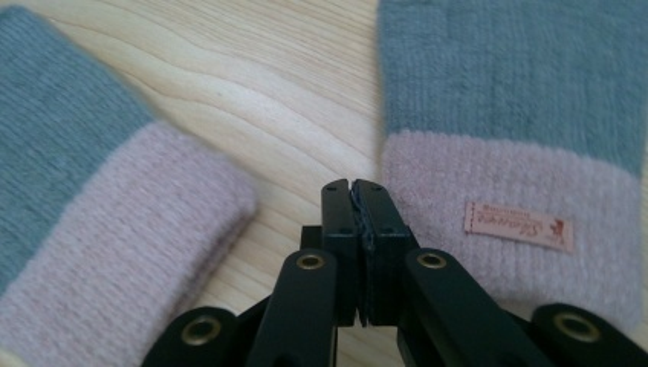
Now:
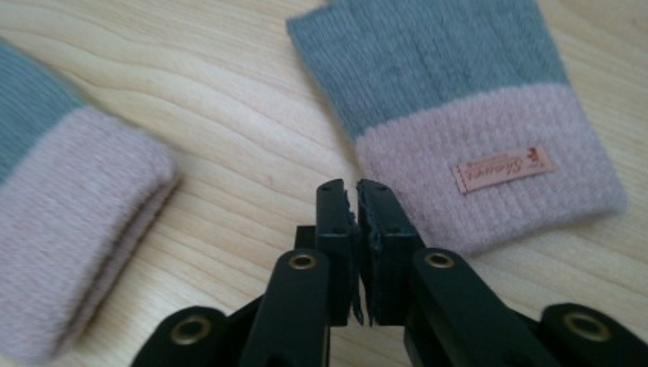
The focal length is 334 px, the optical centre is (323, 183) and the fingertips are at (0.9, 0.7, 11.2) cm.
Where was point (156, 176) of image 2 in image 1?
[239, 209]
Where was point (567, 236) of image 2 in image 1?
out of view
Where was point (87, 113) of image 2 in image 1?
[161, 129]
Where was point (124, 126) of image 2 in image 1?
[201, 147]
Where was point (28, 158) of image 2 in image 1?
[98, 175]
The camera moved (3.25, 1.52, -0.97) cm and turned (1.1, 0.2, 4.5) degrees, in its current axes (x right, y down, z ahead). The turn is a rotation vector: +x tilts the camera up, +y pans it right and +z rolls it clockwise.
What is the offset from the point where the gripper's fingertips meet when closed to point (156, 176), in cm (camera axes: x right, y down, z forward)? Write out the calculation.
Same point in image 1: (239, 209)
Lens distortion: small
Corrected for the turn = (239, 209) rotated by (-1.1, -0.2, -4.5) degrees = (240, 222)
Shift in x = 240 - 156 = 84 px
Pixels from centre = 240 - 323 = -83 px
Depth = (focal length · move right - pixels from centre · move ahead) / shift = (334 · 3.25 - (-83) · (-0.97)) / 84 = (1085.5 - 80.51) / 84 = 1004.99 / 84 = 12.0 cm
Right of the camera = (x - centre x) · depth / focal length = (156 - 323) · 12.0 / 334 = -6.0 cm
Down from the camera = (y - centre y) · depth / focal length = (176 - 183) · 12.0 / 334 = -0.3 cm
Offset = (right, down, depth) - fingertips = (-6.0, -0.3, 12.0) - (0.9, 0.7, 11.2) = (-6.9, -1.0, 0.8) cm
Would the fingertips close on that exact spot? no
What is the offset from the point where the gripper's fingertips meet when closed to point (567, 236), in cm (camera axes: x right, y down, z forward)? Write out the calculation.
Same point in image 1: out of view, so can't triangulate
Estimated depth ≈ 11.9 cm
Right of the camera = (x - centre x) · depth / focal length = (567 - 323) · 11.9 / 334 = 8.7 cm
Down from the camera = (y - centre y) · depth / focal length = (236 - 183) · 11.9 / 334 = 1.9 cm
Offset = (right, down, depth) - fingertips = (8.7, 1.9, 11.9) - (0.9, 0.7, 11.2) = (7.8, 1.2, 0.7) cm
Would the fingertips close on that exact spot? no
